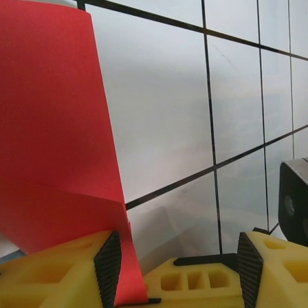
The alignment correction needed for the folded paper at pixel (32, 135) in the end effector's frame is 5 cm to the left and 3 cm up.
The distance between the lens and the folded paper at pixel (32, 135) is 10 cm.
